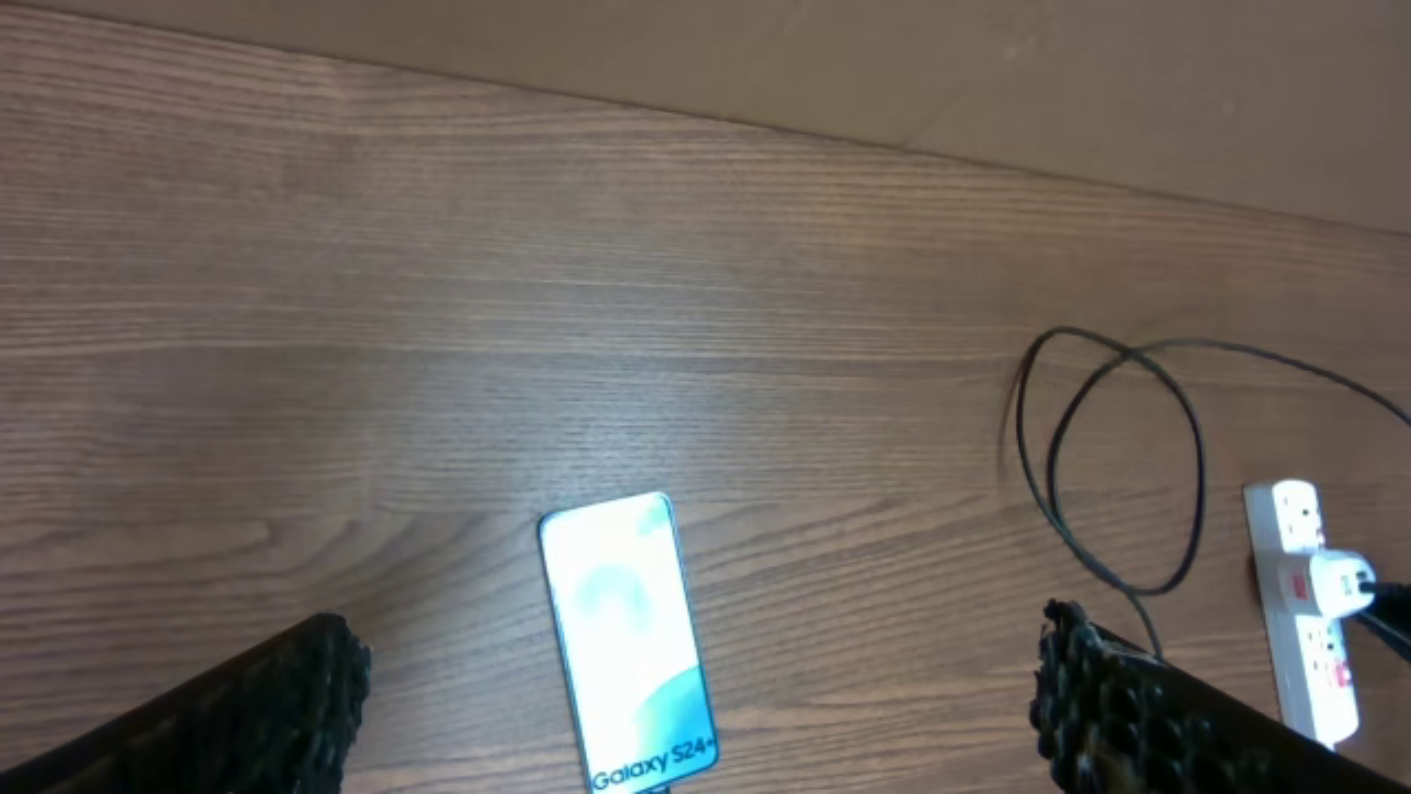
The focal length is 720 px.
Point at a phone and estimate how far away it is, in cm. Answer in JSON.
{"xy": [640, 695], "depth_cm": 39.6}
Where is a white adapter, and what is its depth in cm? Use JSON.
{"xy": [1310, 576], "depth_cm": 55.7}
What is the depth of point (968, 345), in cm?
53.0
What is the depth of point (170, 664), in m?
0.331
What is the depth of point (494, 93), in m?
0.429
